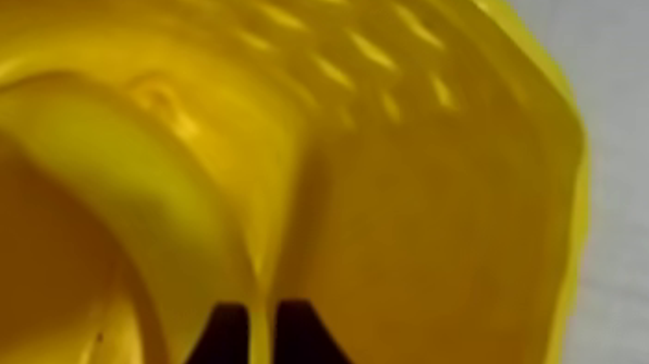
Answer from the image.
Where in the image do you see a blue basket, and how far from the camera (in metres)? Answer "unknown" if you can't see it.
unknown
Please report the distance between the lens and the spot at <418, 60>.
~0.182 m
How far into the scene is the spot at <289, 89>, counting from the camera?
~0.233 m
